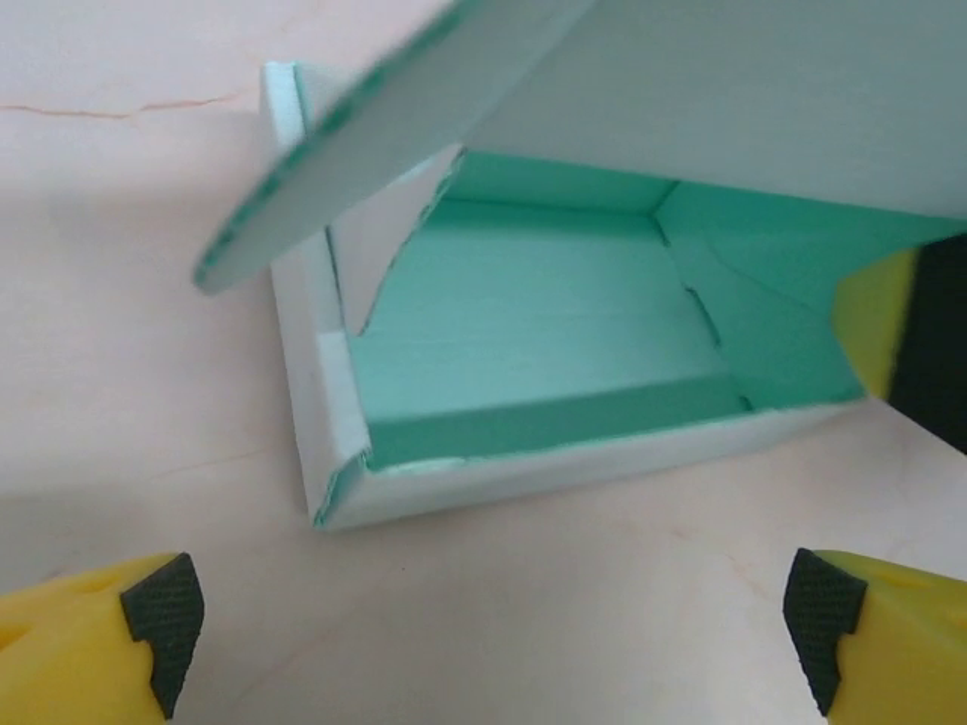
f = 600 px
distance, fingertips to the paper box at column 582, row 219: 0.152 metres
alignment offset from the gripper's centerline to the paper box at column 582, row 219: right 0.033 metres, up 0.025 metres
